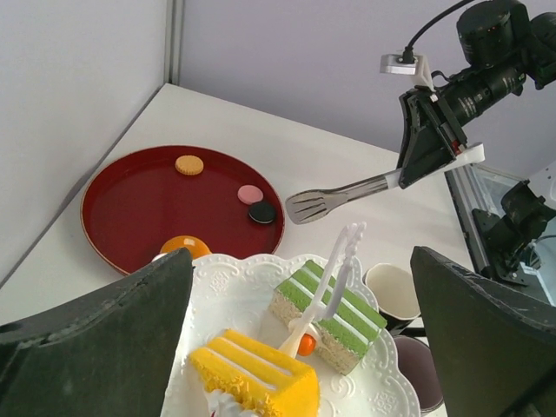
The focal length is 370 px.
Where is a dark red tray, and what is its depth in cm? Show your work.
Pixel: (148, 204)
Edge pixels: (82, 218), (276, 193)
Apparent size = √((276 - 82)² + (218 - 193)²) = 196 px
True size ≈ 30.2 cm
Distance from the camera = focal length × true size / apparent size = 370 × 30.2 / 196 = 57.0 cm
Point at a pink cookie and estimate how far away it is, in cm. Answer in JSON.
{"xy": [248, 193], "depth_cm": 66.4}
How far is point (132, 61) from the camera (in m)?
0.655
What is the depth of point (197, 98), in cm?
84.2
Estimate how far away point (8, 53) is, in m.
0.357
